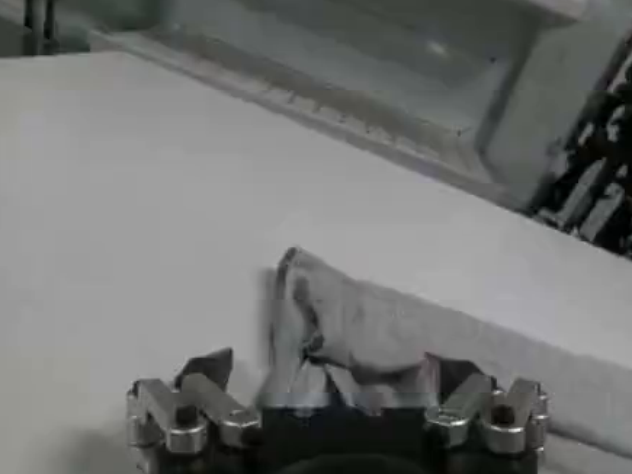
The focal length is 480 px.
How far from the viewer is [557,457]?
0.801ft

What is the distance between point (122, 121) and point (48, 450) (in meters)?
0.34

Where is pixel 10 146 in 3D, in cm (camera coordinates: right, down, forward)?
(-21.3, -6.3, 32.7)

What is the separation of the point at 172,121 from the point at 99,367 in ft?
1.10

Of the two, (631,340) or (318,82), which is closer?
(631,340)

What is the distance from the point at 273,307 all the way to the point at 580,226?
40.25 inches

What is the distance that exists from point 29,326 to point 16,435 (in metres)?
0.06

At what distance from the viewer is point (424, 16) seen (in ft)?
3.97

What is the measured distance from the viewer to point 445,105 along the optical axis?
129.2 centimetres

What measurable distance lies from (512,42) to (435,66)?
189 millimetres

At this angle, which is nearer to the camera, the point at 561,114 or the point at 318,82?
the point at 561,114

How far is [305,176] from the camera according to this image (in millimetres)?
481

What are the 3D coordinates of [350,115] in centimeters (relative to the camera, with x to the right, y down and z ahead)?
(7.8, -27.6, 110.3)

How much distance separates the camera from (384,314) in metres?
0.29

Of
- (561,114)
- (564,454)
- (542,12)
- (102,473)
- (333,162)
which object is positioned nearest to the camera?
(102,473)

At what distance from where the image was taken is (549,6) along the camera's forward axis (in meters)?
0.90

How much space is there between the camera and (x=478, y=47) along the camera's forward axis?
4.019 ft

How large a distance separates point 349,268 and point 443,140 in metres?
0.95

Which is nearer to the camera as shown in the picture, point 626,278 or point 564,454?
point 564,454

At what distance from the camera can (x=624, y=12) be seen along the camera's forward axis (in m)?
0.81

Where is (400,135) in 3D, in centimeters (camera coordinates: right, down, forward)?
(19.2, -23.1, 111.2)

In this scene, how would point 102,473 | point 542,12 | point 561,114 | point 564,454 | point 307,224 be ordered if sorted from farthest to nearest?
1. point 542,12
2. point 561,114
3. point 307,224
4. point 564,454
5. point 102,473

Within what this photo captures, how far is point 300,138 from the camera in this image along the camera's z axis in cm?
58.2
